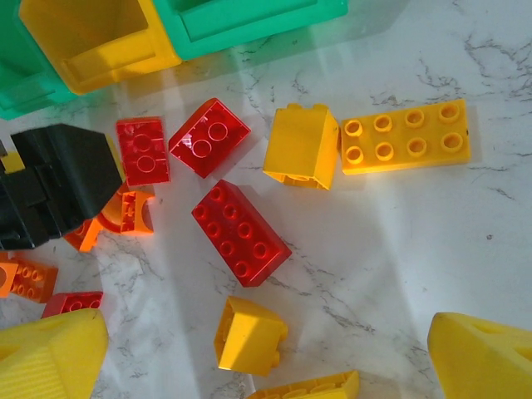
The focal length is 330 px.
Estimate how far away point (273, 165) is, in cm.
18.2
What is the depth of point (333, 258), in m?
0.189
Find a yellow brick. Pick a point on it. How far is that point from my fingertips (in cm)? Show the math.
Where the fingertips would meet: at (267, 328), depth ≈ 9.3 cm
Yellow brick: at (429, 135), depth ≈ 16.8 cm
Forward = object depth − fingertip depth = 16.8 − 9.3 = 7.5 cm
Right of the fingertips ≈ 8.4 cm
Down from the fingertips ≈ -7.1 cm
Total distance = √(forward² + right² + down²) = √(7.5² + 8.4² + (-7.1)²) = 13.3 cm
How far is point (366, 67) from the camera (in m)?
0.202
